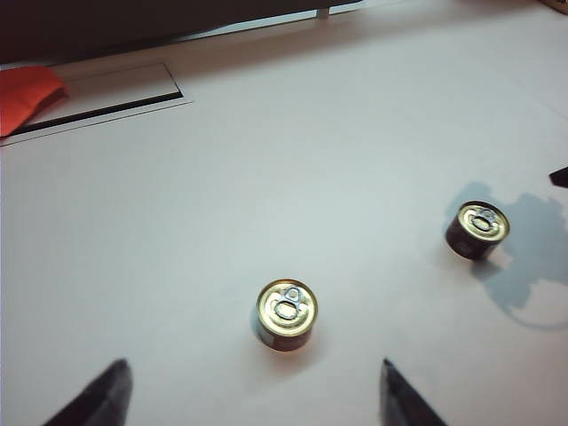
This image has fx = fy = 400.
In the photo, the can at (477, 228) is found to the right of the gripper.
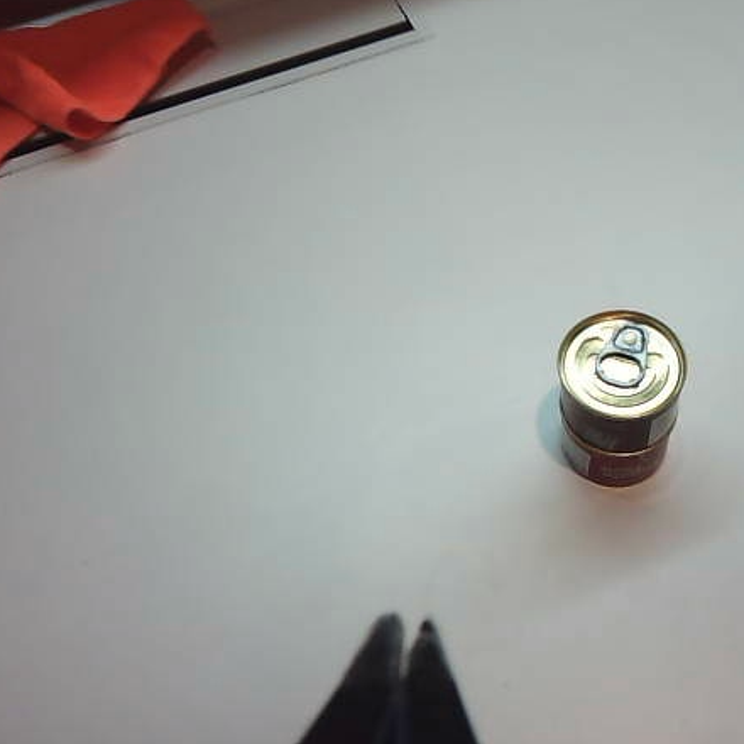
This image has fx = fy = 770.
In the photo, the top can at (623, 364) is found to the right of the gripper.
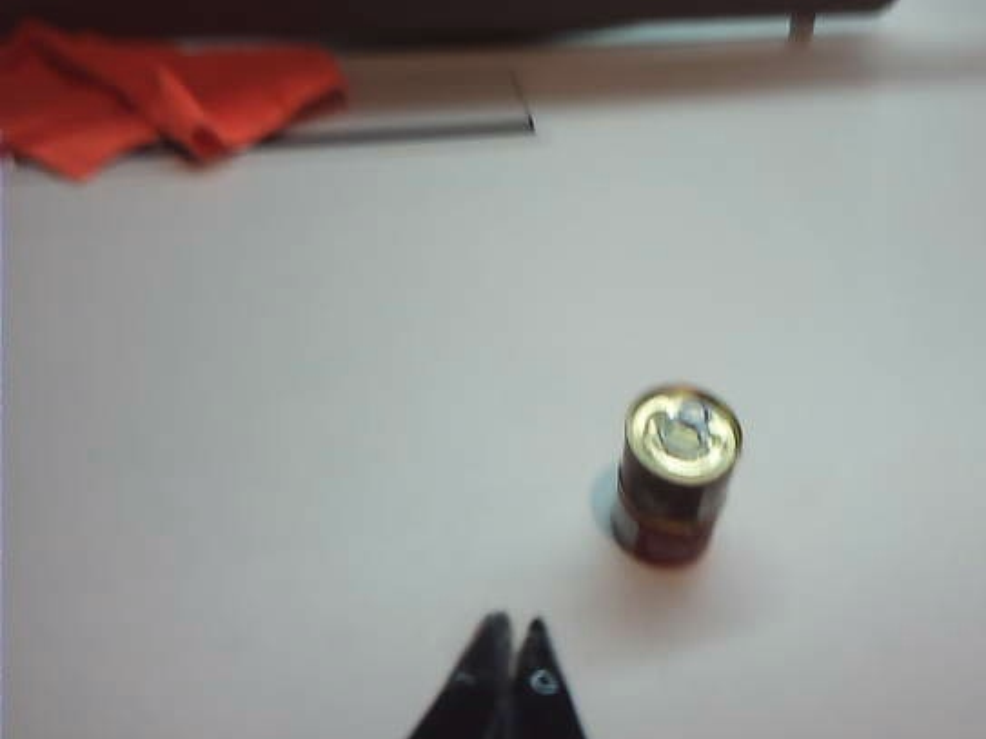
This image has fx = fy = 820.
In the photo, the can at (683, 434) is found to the right of the gripper.
